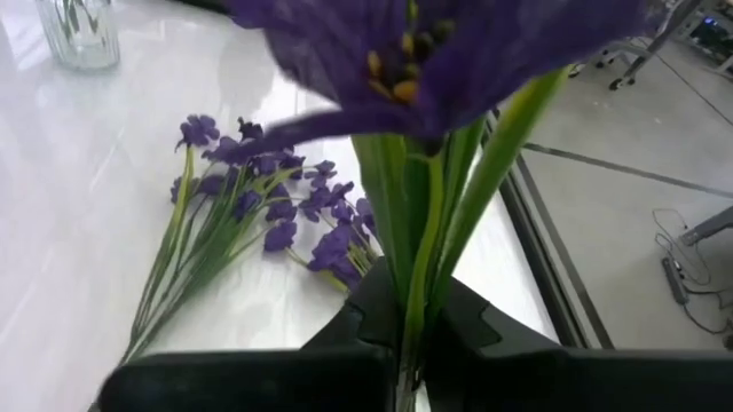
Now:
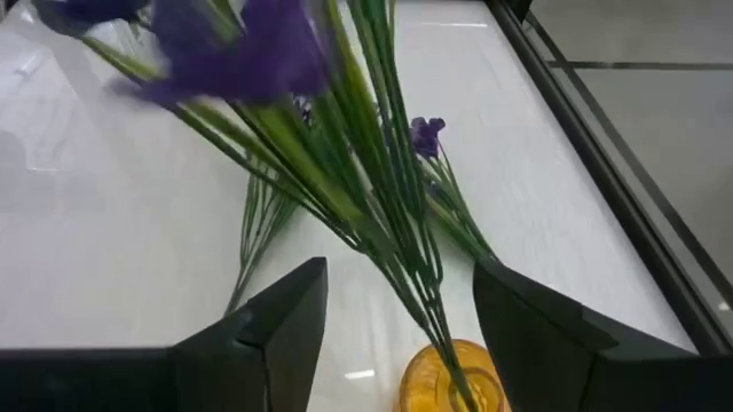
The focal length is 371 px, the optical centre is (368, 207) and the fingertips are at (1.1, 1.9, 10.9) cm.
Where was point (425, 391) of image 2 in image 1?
out of view
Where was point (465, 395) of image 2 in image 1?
out of view
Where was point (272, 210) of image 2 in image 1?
[188, 268]
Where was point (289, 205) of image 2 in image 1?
[214, 263]
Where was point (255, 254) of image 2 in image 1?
[155, 326]
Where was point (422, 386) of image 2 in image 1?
out of view
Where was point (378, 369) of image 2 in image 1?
out of view
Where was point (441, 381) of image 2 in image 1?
out of view
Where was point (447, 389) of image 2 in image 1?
out of view
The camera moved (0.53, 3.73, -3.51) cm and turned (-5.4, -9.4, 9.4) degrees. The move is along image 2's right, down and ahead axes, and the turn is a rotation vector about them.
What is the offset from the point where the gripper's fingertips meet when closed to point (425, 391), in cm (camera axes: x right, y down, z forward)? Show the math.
Same point in image 1: out of view, so can't triangulate
Estimated depth ≈ 19.7 cm
Right of the camera = (x − centre x) × depth ÷ focal length = (425 − 368) × 19.7 ÷ 371 = 3.0 cm
Down from the camera = (y − centre y) × depth ÷ focal length = (391 − 207) × 19.7 ÷ 371 = 9.8 cm
From the fingertips = (right, down, depth) − fingertips = (3.0, 9.8, 19.7) − (1.1, 1.9, 10.9) = (1.9, 7.9, 8.8) cm
Would the fingertips close on that exact spot? no
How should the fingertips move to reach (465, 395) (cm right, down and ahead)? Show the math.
Same point in image 1: out of view, so can't triangulate
Estimated depth ≈ 18.8 cm
Right of the camera = (x − centre x) × depth ÷ focal length = (465 − 368) × 18.8 ÷ 371 = 4.9 cm
Down from the camera = (y − centre y) × depth ÷ focal length = (395 − 207) × 18.8 ÷ 371 = 9.5 cm
From the fingertips = (right, down, depth) − fingertips = (4.9, 9.5, 18.8) − (1.1, 1.9, 10.9) = (3.8, 7.6, 7.9) cm
Would the fingertips close on that exact spot? no
